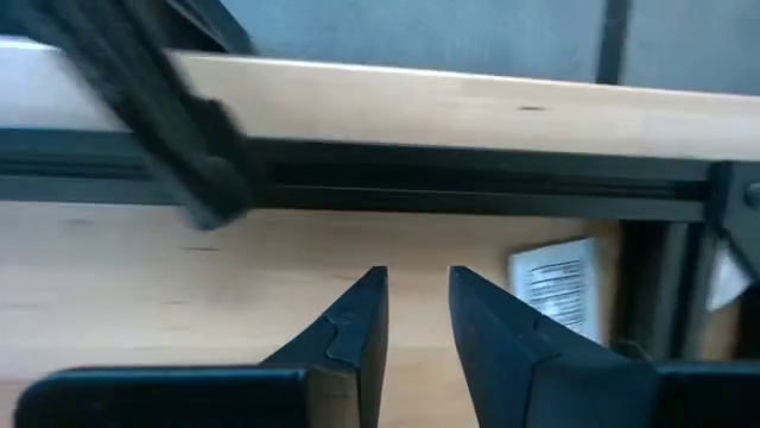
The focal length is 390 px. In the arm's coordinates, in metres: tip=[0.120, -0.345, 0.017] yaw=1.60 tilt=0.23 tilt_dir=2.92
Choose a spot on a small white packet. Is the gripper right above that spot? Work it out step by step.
Small white packet: pixel (555, 269)
Where the gripper would land: (412, 252)
Offset right in the picture: about 0.057 m
Offset up in the picture: about -0.009 m
Picture right, in the arm's axes = (cos(yaw), sin(yaw)) = (cos(1.60), sin(1.60)) = (-0.029, 1.000)
Picture up, in the arm's axes = (-sin(yaw), cos(yaw)) = (-1.000, -0.029)
Move = offset right * picture right + offset up * picture up = 0.057 * (-0.029, 1.000) + (-0.009) * (-1.000, -0.029) = (0.007, 0.057) m
Target = tip + move = (0.120, -0.345) + (0.007, 0.057) = (0.127, -0.288) m
Length of the move = sqrt(0.007^2 + 0.057^2) = 0.057 m
Lined up (within 0.02 m)? 0.057 >= 0.02, so no
